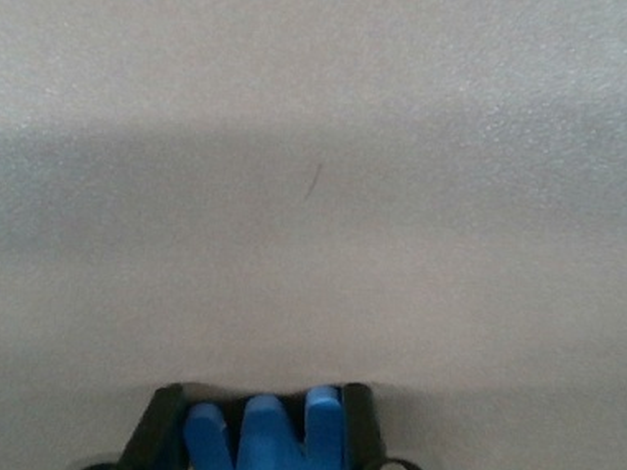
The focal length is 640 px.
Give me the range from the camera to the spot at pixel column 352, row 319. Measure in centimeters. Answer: 15.8cm
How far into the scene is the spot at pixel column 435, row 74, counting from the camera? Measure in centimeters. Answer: 14.8cm
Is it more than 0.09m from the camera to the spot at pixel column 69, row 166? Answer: yep
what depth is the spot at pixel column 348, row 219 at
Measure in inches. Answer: 6.1in
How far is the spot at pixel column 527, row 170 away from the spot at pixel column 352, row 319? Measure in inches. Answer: 2.2in
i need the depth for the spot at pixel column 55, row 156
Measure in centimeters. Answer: 15.3cm
